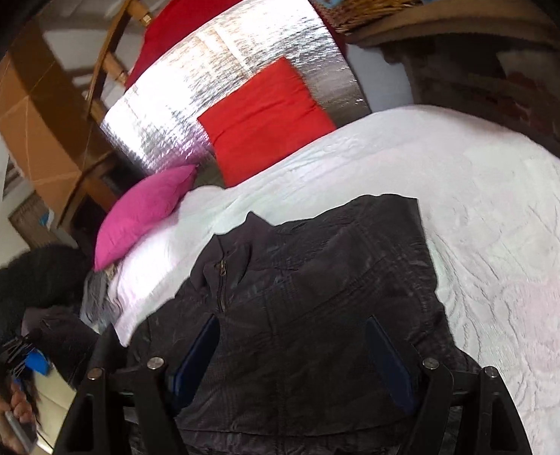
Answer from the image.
**Question:** Would you say pixel 465,292 or pixel 354,182 is farther from the camera?
**Answer:** pixel 354,182

**Question:** Work out whether pixel 351,401 or pixel 136,245 is the more distant one.
**Answer:** pixel 136,245

**Question:** Of pixel 343,111 and pixel 457,253, which sits deeper in the scene?
**Answer:** pixel 343,111

**Question:** Can you estimate how far pixel 457,253 is from pixel 343,111?
**Answer:** ~76.2 centimetres

**Question:** How far from the camera would you say pixel 237,230 is?
**Answer:** ~38.6 centimetres

**Question:** How far from pixel 354,182 is pixel 351,401?
**Answer:** ~29.1 centimetres

**Question:** Could you tell me how far apart pixel 465,292 and pixel 136,245 really are?
**Answer:** ~73.8 centimetres

